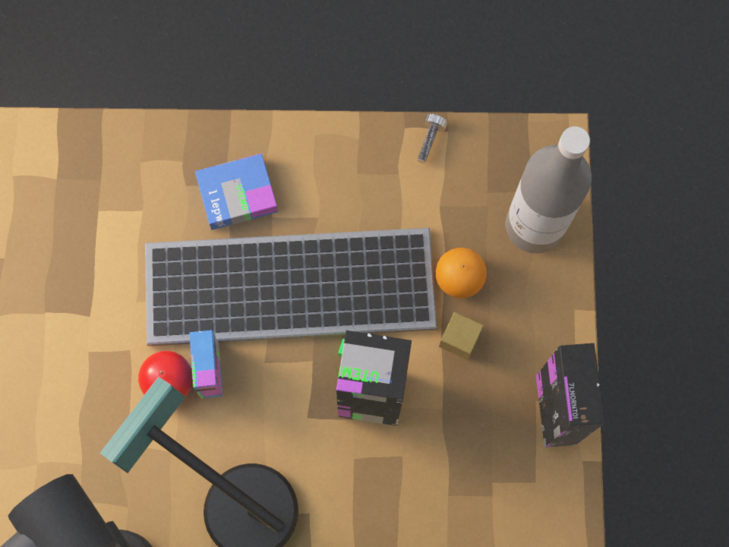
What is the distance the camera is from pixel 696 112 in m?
2.434

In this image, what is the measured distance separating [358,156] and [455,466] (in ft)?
1.358

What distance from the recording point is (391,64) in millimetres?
2454

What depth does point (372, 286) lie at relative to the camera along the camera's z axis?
5.181 feet

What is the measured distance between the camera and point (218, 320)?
1.566 m

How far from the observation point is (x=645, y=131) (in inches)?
95.39

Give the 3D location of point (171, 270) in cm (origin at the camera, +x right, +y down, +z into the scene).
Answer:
(-24.0, -0.4, 158.2)

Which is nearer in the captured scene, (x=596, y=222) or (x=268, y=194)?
(x=268, y=194)

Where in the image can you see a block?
(461, 336)

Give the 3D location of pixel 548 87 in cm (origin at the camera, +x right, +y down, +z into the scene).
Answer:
(35.3, -35.6, 244.4)

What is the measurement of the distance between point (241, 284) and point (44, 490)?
549 mm

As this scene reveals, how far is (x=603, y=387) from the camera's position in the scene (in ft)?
7.531

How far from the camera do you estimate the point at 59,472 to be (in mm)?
1534

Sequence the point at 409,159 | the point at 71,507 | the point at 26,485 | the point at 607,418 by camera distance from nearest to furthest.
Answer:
1. the point at 71,507
2. the point at 26,485
3. the point at 409,159
4. the point at 607,418

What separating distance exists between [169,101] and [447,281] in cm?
105.5

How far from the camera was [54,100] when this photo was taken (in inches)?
95.58

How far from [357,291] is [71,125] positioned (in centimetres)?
43.3

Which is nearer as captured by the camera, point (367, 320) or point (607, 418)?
point (367, 320)
